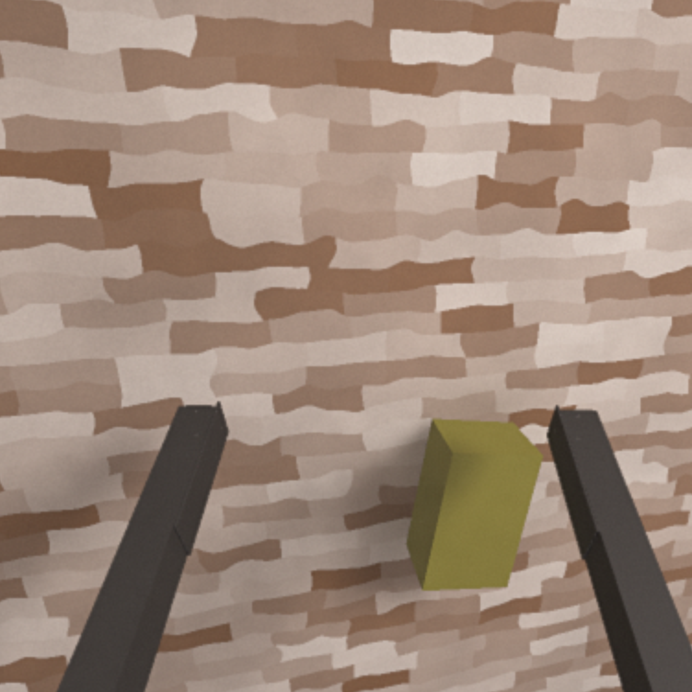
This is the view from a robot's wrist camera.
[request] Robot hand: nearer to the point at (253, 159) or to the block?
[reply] the block
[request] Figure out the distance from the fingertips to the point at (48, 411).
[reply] ~0.10 metres
